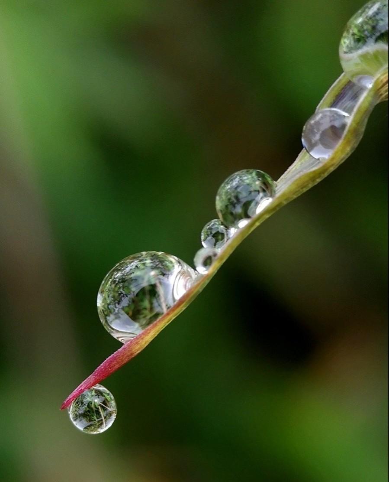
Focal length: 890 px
* **distance camera to the green stem near (285, 195):** 34 mm
* **the red tip of leaf distance to camera:** 35 mm
* **distance from camera to the transparent sphere near (141, 291):** 38 mm
* **viewer distance to the surface at (145, 267):** 39 mm
* **the surface at (369, 28) camera depth:** 34 mm
